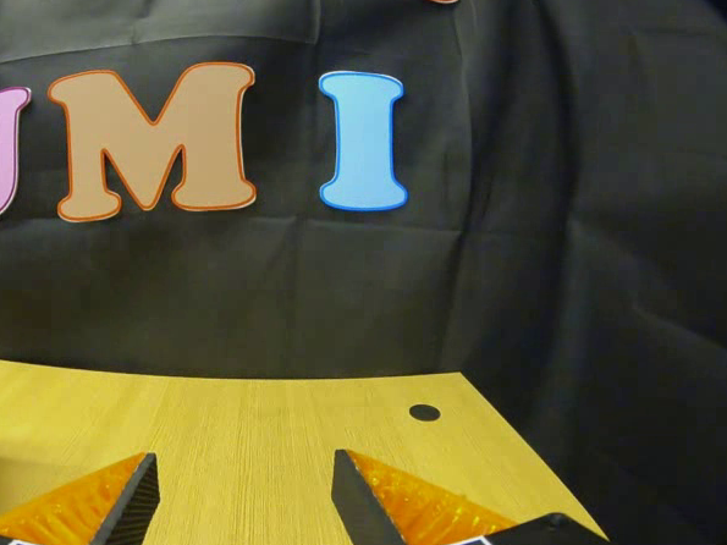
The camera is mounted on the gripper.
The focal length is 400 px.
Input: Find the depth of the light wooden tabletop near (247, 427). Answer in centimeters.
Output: 54.6
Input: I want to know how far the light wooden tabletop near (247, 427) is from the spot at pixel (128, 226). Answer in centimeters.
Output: 43.7
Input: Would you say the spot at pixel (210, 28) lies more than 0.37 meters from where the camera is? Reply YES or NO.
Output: YES
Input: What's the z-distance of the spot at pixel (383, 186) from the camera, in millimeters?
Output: 727
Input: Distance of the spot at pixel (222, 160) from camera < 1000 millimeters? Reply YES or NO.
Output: YES
